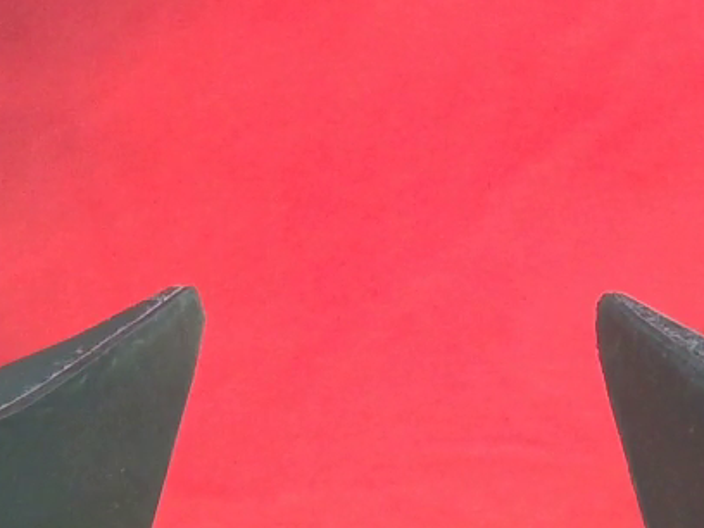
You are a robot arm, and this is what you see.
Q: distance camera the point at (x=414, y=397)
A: About 37.1 cm.
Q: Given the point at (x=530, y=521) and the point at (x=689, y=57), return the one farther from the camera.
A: The point at (x=530, y=521).
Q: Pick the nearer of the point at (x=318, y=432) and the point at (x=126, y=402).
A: The point at (x=126, y=402).
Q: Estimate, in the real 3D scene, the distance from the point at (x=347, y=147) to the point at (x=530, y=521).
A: About 26.7 cm.
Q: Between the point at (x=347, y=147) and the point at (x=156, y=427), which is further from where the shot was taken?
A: The point at (x=347, y=147).
